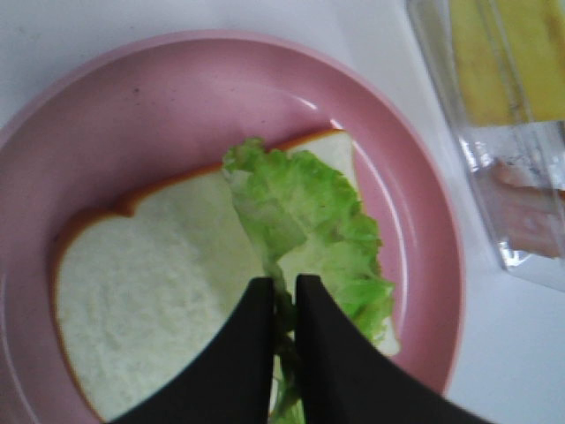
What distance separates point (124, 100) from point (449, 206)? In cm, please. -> 15.0 cm
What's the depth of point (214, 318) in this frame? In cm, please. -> 16.4 cm
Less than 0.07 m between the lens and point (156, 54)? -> no
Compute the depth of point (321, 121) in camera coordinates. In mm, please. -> 200 mm
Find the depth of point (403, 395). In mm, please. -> 66 mm
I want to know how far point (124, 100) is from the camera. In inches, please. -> 6.5 in
